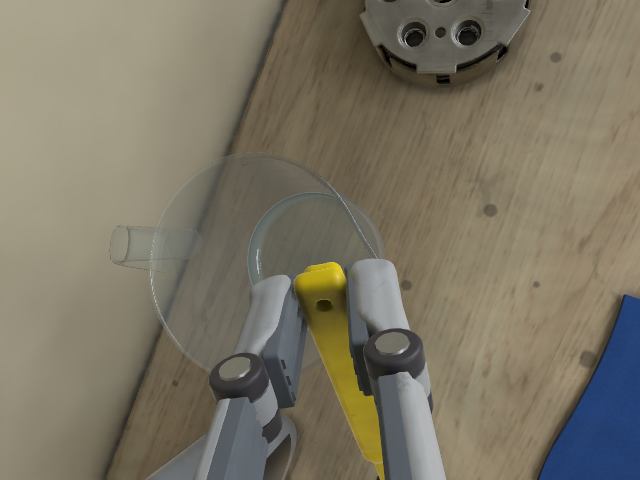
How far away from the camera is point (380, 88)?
394 mm

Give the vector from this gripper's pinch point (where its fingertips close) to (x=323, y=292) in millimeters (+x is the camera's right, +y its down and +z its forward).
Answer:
(0, -8, 2)

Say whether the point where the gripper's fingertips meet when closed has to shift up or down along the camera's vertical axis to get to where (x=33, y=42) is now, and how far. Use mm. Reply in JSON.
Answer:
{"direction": "up", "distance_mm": 109}

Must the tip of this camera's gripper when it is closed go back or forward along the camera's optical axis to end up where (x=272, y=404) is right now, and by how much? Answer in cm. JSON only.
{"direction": "back", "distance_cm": 2.1}

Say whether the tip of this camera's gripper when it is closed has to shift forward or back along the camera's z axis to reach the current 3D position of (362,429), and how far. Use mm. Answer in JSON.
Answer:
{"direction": "forward", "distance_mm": 53}

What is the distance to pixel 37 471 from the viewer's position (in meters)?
0.362

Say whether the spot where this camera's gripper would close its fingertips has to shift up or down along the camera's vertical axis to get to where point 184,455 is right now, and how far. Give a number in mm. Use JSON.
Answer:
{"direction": "down", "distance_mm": 107}

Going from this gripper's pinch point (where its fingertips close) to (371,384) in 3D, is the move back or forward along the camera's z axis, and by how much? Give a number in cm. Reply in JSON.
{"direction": "back", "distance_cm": 2.5}

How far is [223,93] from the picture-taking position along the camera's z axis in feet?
1.275

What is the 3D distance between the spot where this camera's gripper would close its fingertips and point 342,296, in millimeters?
9

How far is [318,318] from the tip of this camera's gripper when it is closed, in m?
0.009

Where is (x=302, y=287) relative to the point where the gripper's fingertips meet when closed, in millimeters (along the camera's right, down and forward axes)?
(-6, -9, 2)

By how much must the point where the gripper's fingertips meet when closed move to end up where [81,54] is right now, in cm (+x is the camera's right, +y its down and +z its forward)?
(-11.9, -11.3, 12.7)

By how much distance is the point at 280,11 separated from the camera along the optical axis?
41.9 centimetres

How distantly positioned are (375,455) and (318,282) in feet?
0.323

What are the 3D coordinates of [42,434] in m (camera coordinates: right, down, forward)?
(-0.189, 0.132, 0.350)

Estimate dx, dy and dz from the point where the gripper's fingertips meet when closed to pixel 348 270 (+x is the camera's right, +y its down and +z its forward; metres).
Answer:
(0.006, -0.013, 0.007)

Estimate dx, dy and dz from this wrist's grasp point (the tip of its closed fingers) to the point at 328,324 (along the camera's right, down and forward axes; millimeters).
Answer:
(1, 1, 11)
